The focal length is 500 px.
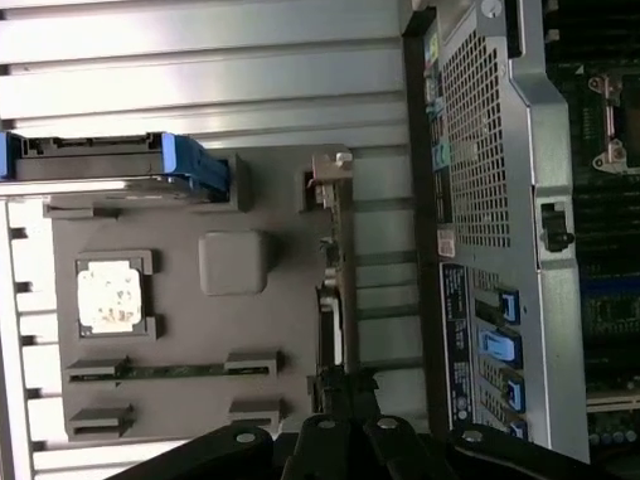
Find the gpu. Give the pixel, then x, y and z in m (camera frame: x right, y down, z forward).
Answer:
[331, 309], at (0.007, 0.040, 0.288)

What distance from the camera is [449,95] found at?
0.301m

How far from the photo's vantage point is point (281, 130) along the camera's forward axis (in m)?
0.366

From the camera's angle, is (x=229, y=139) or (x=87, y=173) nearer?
(x=87, y=173)

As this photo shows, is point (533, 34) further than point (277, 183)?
No

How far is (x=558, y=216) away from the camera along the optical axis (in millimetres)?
200

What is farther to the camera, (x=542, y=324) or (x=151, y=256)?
(x=151, y=256)

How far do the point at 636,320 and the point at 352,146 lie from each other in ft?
0.793

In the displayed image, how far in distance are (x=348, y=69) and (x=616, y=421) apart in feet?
1.052

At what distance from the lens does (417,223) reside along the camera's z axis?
35.4cm

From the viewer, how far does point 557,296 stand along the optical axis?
19.9 cm

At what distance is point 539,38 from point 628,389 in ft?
0.884

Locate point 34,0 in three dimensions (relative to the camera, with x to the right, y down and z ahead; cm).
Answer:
(-21.0, -17.6, 36.2)

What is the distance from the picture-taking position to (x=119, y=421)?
1.111 ft

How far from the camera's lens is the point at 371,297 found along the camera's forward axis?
14.56 inches

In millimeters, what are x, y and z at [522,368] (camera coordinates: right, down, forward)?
(92, 58, 223)

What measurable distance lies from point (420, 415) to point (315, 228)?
0.522 feet

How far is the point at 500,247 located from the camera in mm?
238
